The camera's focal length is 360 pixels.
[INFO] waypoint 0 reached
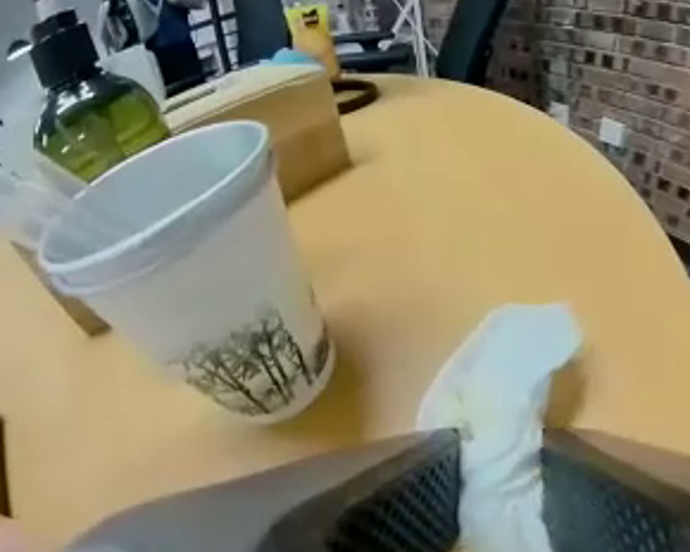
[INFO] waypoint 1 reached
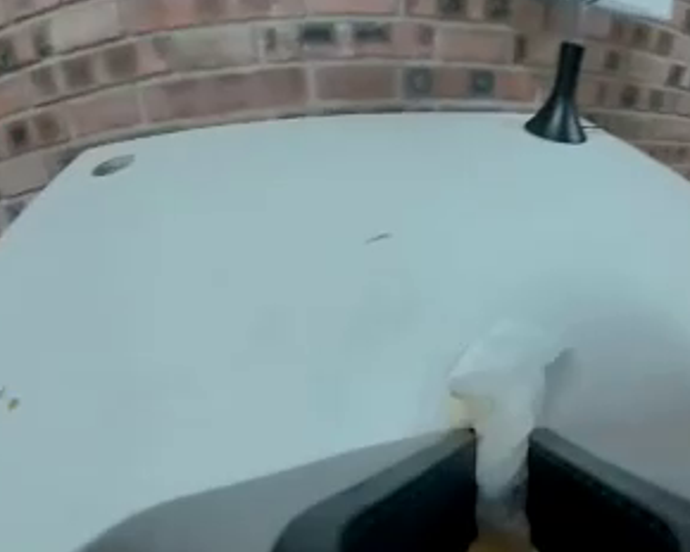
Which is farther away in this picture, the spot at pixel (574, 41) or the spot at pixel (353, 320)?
The spot at pixel (574, 41).
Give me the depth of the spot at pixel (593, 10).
39.7 centimetres.
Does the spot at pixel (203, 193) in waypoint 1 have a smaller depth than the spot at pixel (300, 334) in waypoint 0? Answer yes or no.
No.
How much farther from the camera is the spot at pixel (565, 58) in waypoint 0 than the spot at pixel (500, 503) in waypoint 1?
89.1 centimetres.
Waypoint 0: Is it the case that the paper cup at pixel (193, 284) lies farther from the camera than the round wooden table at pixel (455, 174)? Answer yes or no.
No.
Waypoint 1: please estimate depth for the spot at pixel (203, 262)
27.8 centimetres.
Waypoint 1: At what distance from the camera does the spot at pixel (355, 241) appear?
27.5 centimetres.
